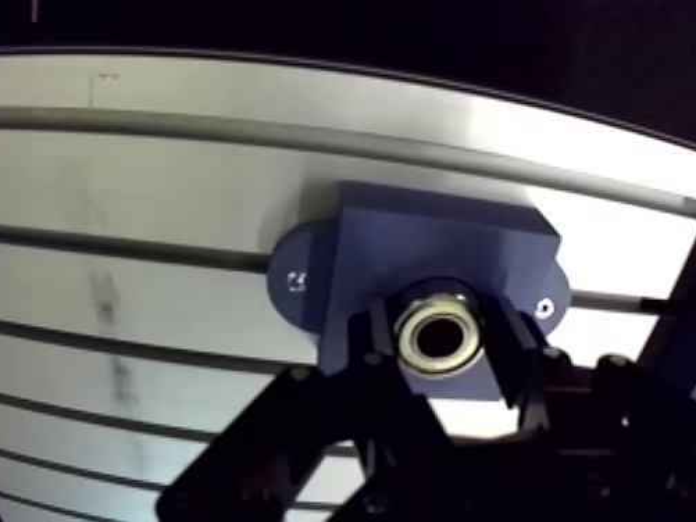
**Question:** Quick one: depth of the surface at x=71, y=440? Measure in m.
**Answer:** Around 0.247 m

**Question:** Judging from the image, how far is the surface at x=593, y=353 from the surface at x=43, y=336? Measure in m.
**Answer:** Around 0.255 m

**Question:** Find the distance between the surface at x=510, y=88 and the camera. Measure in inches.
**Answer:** Around 6.8 in

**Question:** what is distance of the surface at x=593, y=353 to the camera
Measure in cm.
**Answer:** Around 22.6 cm

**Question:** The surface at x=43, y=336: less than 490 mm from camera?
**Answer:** Yes

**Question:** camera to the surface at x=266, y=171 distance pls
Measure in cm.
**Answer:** Around 18.2 cm

